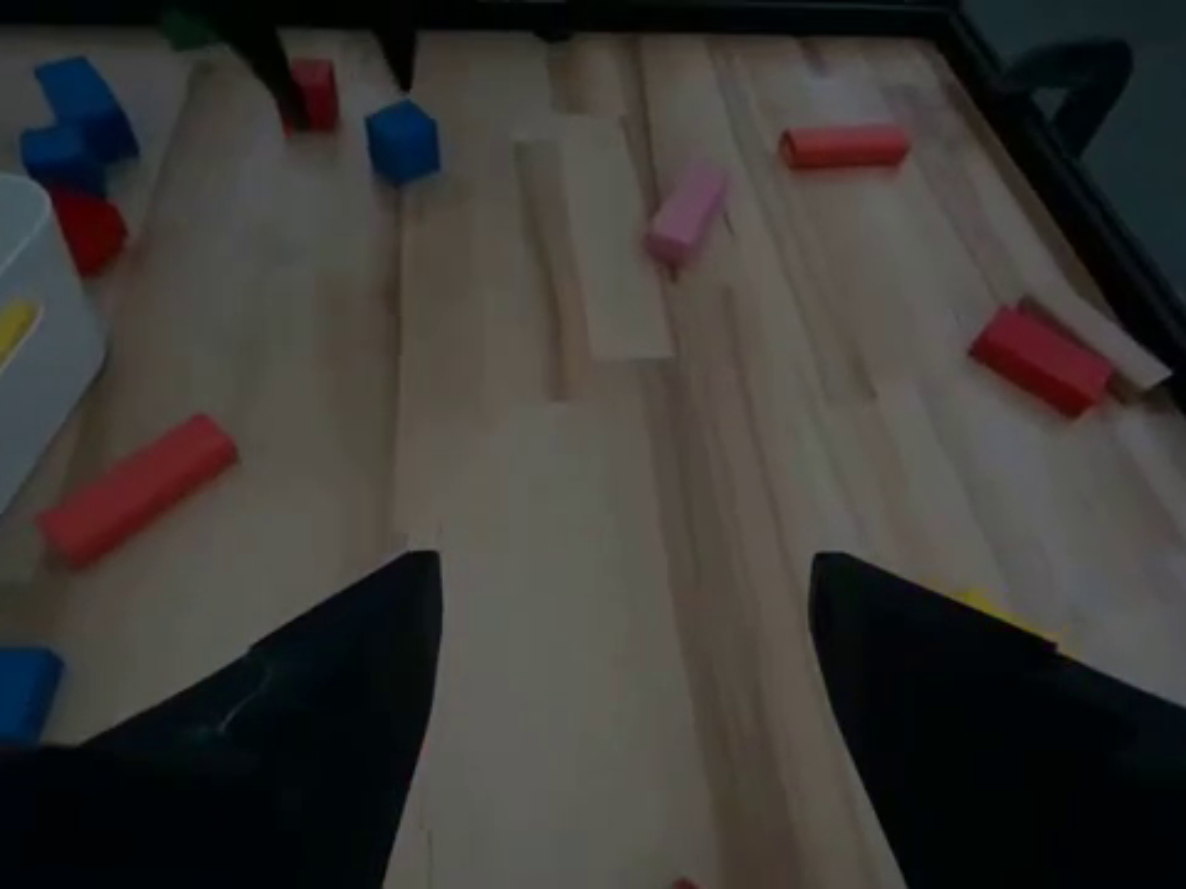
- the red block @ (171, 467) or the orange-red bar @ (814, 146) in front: red block
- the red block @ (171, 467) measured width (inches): 1.1
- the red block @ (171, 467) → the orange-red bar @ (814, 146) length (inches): 15.8
